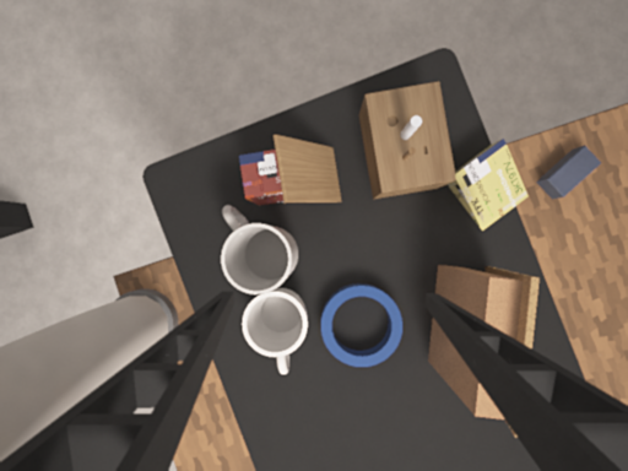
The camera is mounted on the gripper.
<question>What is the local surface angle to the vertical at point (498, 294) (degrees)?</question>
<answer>approximately 90 deg</answer>
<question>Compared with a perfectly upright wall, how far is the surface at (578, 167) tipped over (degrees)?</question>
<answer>approximately 90 deg</answer>
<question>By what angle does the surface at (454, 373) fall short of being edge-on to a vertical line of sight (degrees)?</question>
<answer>approximately 0 deg</answer>
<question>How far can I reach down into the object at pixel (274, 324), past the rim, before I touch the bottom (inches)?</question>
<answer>approximately 3 inches</answer>
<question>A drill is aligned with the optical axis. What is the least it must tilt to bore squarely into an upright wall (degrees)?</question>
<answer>approximately 89 deg</answer>
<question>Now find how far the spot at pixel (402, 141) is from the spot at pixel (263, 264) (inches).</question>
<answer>approximately 9 inches</answer>
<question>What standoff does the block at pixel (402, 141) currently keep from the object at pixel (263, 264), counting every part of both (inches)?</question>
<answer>approximately 5 inches</answer>
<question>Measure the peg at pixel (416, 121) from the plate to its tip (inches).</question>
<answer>approximately 2 inches</answer>
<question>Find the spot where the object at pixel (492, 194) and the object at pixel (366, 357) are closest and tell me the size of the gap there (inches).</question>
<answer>approximately 6 inches</answer>
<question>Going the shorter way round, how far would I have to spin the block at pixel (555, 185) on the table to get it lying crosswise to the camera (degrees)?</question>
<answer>approximately 42 deg</answer>
